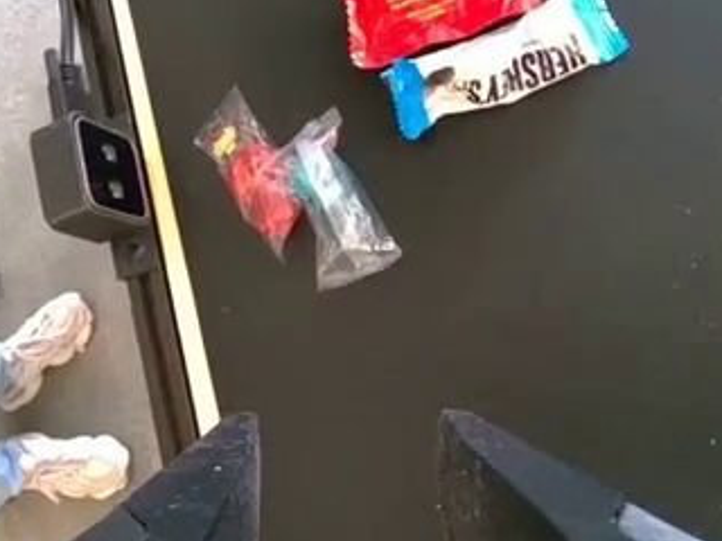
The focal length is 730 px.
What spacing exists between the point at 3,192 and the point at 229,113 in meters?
1.212

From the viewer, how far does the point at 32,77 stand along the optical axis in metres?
1.394

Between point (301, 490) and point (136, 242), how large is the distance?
14.2 centimetres

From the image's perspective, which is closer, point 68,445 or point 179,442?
point 179,442

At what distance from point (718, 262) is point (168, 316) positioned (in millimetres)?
233

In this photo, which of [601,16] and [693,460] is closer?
[693,460]

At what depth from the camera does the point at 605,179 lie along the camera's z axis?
304mm

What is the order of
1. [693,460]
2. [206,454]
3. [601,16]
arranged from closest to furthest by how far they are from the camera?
[206,454], [693,460], [601,16]

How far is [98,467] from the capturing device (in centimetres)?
122.7

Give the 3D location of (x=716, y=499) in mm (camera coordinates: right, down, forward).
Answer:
(131, 85, 279)

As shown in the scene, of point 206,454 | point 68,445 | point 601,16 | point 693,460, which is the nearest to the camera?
point 206,454

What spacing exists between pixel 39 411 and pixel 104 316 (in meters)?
0.220

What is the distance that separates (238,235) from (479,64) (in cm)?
12.8

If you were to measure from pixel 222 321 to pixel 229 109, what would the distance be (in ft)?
0.329

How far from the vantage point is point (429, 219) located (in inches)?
12.53

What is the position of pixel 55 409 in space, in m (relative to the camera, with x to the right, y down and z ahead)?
(-0.564, 0.255, 1.287)

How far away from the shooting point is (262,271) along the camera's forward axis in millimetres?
333

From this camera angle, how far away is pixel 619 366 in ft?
0.962

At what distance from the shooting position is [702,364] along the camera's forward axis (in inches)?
11.27

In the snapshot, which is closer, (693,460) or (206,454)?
(206,454)

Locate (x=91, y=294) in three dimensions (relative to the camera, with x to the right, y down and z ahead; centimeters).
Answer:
(-49.6, 4.3, 130.3)

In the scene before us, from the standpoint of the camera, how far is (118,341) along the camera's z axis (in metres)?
1.277

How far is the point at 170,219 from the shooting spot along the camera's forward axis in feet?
1.139
